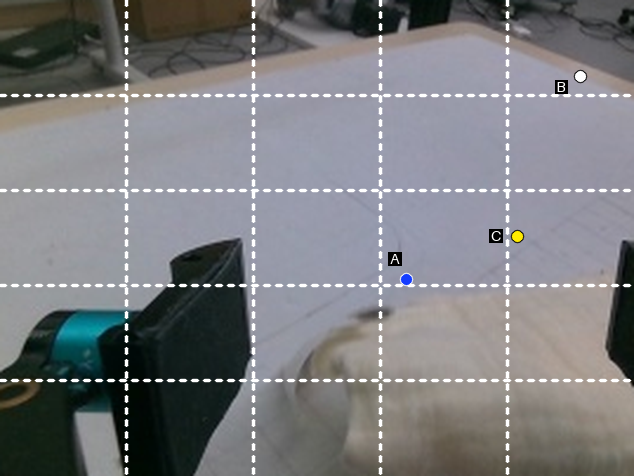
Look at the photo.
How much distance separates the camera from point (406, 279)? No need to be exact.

approximately 242 millimeters

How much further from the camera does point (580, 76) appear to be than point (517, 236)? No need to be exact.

approximately 213 millimeters

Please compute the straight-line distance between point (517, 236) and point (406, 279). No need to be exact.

approximately 76 millimeters

